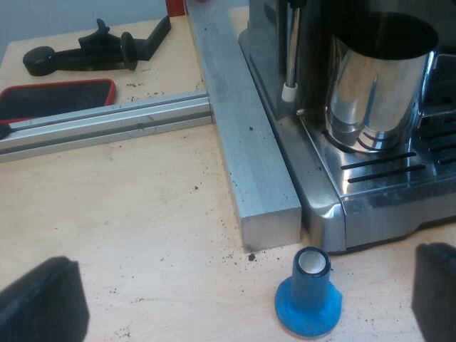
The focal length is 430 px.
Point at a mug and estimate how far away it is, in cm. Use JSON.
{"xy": [377, 85], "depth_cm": 32.2}
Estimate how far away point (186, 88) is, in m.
0.54
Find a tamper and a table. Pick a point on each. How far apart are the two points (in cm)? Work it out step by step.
Tamper: at (308, 296), depth: about 29.8 cm
Table: at (142, 214), depth: about 41.4 cm
Gap in the image plane: about 14.7 cm
Depth gap = 41.4 - 29.8 = 11.6 cm
Straight-line distance = sqrt(gap in the image plane^2 + depth gap^2) = sqrt(14.7^2 + 11.6^2) = 18.7 cm
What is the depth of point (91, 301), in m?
0.35
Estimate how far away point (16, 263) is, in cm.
38.5
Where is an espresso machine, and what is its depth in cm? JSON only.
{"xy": [385, 214], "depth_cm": 34.0}
